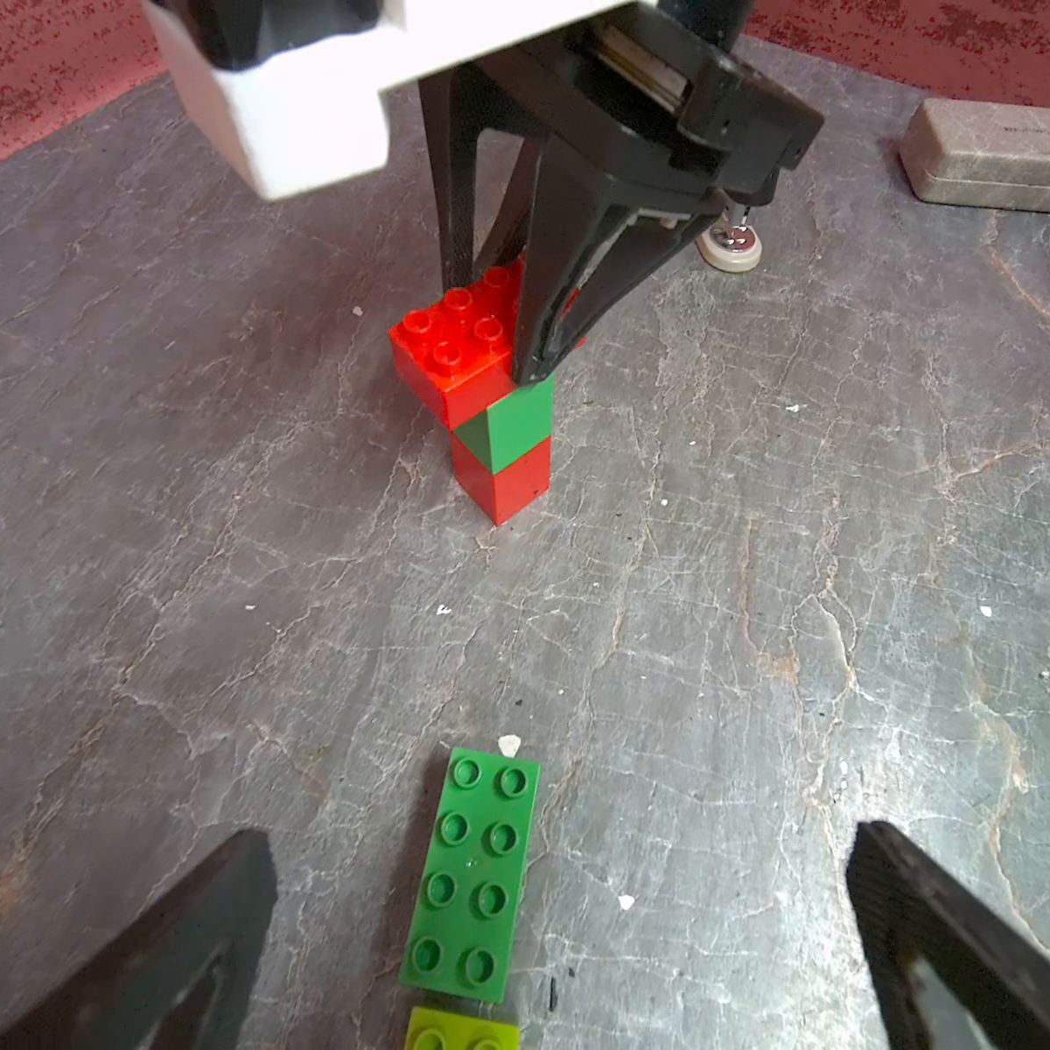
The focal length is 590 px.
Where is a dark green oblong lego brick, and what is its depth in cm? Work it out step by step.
Location: (470, 872)
Endpoints: (425, 863), (523, 886)
Apparent size = √((523 - 425)² + (886 - 863)²) = 101 px
Actual size ≈ 3.2 cm
Depth = focal length · actual size / apparent size = 590 · 3.2 / 101 = 18.7 cm
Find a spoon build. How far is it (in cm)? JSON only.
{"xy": [506, 453], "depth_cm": 23.5}
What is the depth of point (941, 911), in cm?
7.4
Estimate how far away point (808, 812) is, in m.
0.218
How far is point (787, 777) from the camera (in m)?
0.224
